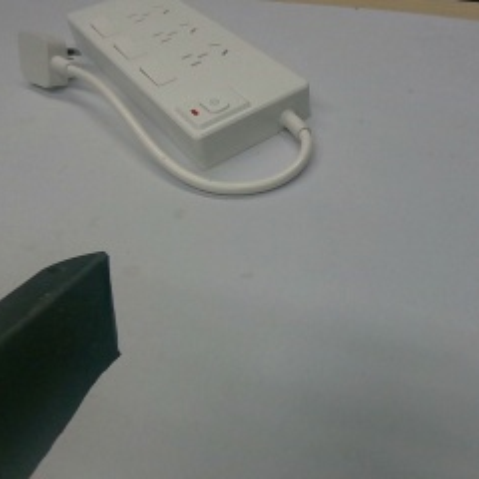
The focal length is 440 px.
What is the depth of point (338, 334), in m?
0.195
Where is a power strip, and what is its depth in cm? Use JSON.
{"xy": [204, 84], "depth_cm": 28.0}
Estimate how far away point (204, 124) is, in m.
0.252
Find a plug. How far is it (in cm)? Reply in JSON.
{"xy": [40, 46], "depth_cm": 30.9}
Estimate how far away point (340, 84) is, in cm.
32.2
